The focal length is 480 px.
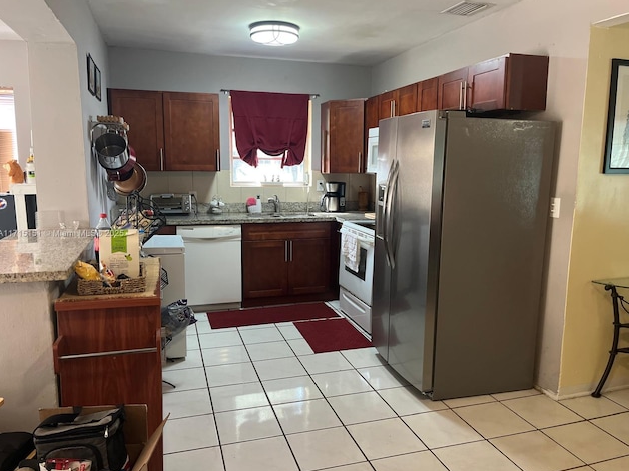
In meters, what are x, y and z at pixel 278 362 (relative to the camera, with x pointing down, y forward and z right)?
(0.91, 3.42, -0.26)

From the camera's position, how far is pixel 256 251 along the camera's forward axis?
4565 mm

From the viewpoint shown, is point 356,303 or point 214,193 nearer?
point 356,303

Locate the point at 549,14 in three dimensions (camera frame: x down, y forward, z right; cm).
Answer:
(-134, 287, 142)

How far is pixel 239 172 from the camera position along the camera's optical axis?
5.16m

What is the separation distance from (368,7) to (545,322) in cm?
241

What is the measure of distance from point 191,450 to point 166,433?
22 centimetres

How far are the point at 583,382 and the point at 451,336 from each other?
0.91 m

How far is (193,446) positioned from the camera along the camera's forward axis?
240cm

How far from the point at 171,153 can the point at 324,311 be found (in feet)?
6.90

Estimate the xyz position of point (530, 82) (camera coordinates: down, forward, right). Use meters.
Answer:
(-0.92, 2.83, 1.29)

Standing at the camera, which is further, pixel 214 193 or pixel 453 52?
pixel 214 193

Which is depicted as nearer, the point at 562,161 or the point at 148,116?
the point at 562,161

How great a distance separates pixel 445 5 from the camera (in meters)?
3.22

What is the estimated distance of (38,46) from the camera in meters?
2.66

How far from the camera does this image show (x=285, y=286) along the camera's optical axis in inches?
186

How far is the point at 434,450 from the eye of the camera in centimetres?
239

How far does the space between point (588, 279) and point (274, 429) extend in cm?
204

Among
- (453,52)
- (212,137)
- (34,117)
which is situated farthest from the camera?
(212,137)

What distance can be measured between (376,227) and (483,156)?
3.24ft

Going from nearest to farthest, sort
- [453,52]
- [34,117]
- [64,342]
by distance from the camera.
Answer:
[64,342] → [34,117] → [453,52]

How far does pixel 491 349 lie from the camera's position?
2.93 metres

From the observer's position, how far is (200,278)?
14.5 feet
